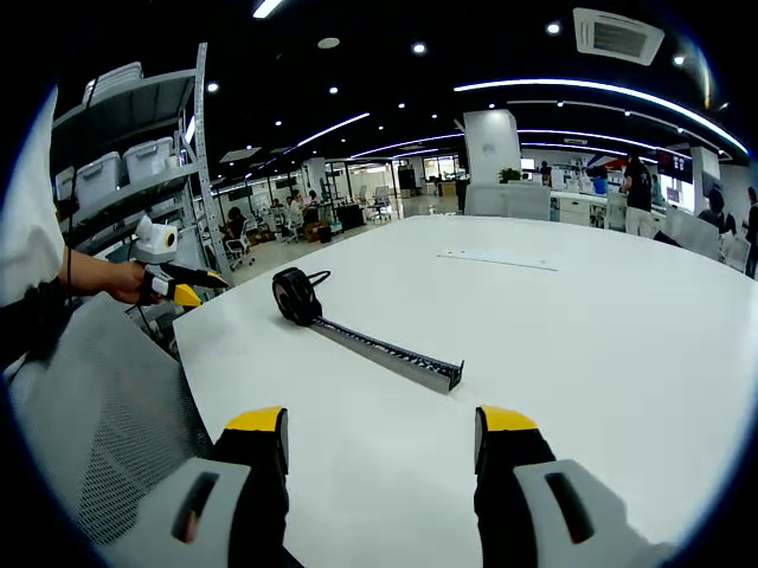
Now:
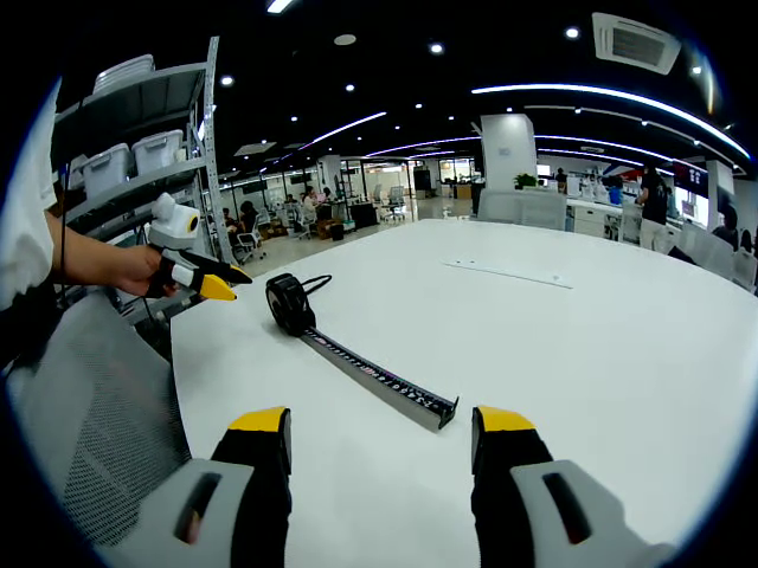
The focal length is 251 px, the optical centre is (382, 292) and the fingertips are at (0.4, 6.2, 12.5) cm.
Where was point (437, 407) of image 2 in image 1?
[445, 371]
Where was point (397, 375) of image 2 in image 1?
[404, 351]
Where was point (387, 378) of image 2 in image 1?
[398, 352]
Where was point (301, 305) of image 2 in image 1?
[308, 296]
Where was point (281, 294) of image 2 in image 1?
[289, 286]
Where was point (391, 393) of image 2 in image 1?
[401, 365]
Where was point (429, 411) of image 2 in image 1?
[438, 375]
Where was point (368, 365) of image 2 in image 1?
[378, 343]
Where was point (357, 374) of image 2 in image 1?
[367, 354]
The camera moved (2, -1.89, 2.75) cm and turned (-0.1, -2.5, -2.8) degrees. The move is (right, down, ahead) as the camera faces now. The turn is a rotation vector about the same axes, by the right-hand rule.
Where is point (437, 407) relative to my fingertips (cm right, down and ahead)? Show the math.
In image 1: (445, 371)
Lens distortion: too large to triangulate
Depth ≈ 19.4 cm
Right of the camera ≈ 4.7 cm
Down from the camera ≈ 9.7 cm
Offset = (right, down, depth) − fingertips = (4.7, 9.7, 19.4) − (0.4, 6.2, 12.5) = (4.3, 3.5, 6.9) cm
Is that point where the fingertips would close? no
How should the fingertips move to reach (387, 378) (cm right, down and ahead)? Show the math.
In image 1: (398, 352)
Lens distortion: too large to triangulate
Depth ≈ 24.3 cm
Right of the camera ≈ 0.5 cm
Down from the camera ≈ 8.6 cm
Offset = (right, down, depth) − fingertips = (0.5, 8.6, 24.3) − (0.4, 6.2, 12.5) = (0.1, 2.4, 11.8) cm
Is that point where the fingertips would close? no
